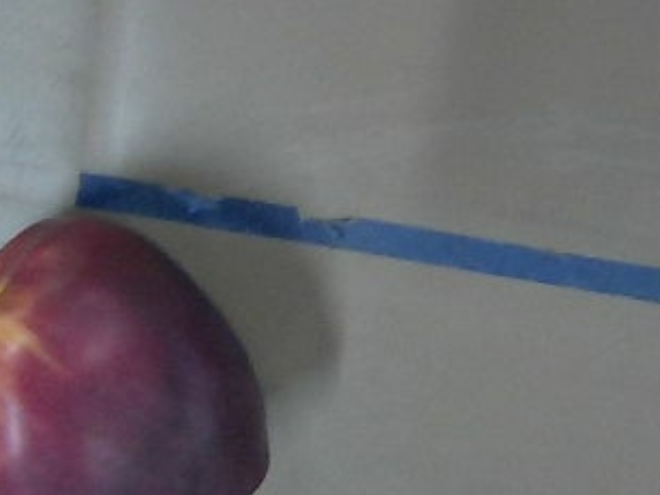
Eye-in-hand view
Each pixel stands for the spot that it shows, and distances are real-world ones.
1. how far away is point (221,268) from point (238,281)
The distance from point (238,281) to point (221,268) is 6mm.
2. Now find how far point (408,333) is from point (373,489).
The 3D distance between point (373,489) and point (408,333) comes to 50mm.
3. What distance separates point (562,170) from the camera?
Point (562,170) appears at a camera distance of 264mm.
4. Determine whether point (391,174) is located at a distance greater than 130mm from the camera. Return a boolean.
True
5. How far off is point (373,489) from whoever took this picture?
The z-distance from the camera to point (373,489) is 294mm.
